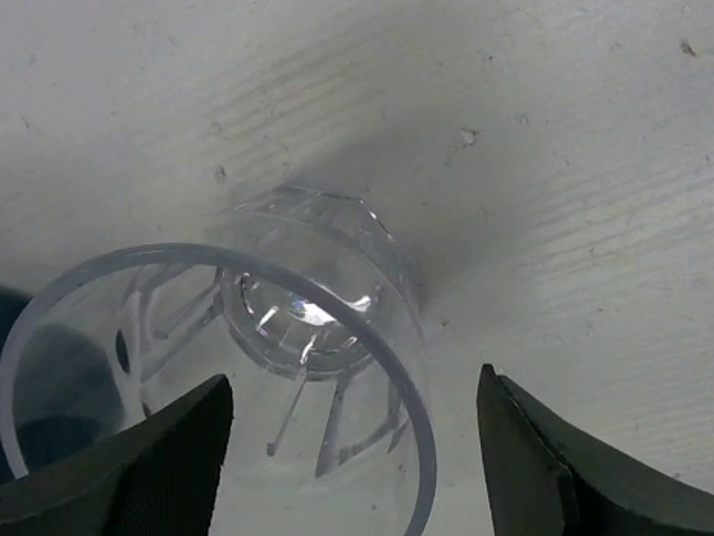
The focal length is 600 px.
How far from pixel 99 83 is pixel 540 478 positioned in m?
0.160

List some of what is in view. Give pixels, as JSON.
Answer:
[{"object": "clear glass tumbler", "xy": [279, 318]}]

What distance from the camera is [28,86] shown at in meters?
0.182

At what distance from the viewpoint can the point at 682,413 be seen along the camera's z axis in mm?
184

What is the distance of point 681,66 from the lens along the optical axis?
15.1 centimetres

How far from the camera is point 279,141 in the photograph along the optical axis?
17.5 cm

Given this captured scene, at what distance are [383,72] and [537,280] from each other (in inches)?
2.94

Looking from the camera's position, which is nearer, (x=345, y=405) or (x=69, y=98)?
(x=69, y=98)

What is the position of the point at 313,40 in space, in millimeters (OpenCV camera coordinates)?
(-12, -61, 165)

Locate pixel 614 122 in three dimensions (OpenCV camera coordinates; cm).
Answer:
(6.9, -3.9, 15.9)

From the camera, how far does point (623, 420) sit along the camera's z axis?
0.188m

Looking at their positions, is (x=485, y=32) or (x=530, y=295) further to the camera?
(x=530, y=295)

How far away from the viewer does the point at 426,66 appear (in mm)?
162

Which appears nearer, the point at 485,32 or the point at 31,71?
the point at 485,32

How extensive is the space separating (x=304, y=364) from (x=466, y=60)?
10.7cm

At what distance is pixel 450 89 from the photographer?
16.3 centimetres

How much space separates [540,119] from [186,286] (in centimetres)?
11.9

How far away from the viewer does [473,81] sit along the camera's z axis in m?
0.161
